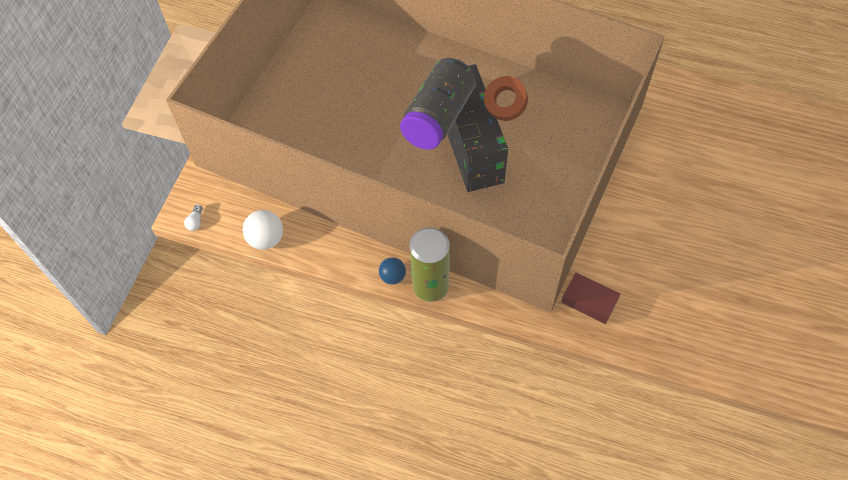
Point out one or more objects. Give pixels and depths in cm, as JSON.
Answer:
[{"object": "jar", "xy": [438, 103], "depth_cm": 124.0}, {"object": "box", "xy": [478, 142], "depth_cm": 129.8}]

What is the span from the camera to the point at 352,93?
146.5cm

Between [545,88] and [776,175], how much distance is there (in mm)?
385

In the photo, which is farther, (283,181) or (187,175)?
(187,175)

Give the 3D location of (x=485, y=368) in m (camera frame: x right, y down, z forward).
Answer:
(0.133, 0.278, 1.932)

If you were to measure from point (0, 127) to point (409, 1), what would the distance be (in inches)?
27.47

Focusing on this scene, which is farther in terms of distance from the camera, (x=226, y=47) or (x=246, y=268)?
(x=246, y=268)

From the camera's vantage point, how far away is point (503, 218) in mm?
1349

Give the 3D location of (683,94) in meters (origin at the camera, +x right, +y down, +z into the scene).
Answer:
(0.422, -0.237, 1.454)

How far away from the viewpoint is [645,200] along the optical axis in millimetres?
1362

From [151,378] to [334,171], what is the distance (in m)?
0.951

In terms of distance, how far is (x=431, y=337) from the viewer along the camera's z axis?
196.9cm

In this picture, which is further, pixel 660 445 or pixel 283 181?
pixel 660 445

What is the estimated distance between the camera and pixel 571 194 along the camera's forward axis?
1.367 m

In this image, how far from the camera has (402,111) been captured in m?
1.446

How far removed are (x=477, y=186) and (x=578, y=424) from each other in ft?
2.397

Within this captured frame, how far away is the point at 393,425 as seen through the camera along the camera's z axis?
1878 mm

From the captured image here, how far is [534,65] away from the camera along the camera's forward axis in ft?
4.833
